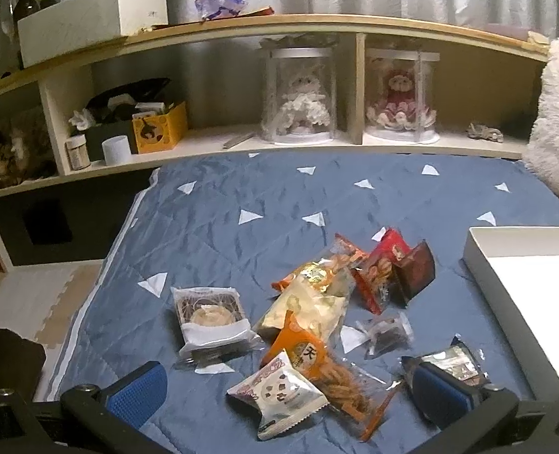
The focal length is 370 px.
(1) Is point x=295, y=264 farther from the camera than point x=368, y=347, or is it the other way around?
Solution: Point x=295, y=264
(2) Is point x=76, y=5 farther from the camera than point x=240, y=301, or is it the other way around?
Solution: Point x=76, y=5
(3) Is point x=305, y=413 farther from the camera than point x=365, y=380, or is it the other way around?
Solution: Point x=365, y=380
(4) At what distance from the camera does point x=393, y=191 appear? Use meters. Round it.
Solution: About 0.63 meters
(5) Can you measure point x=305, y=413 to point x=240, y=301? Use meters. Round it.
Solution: About 0.15 meters
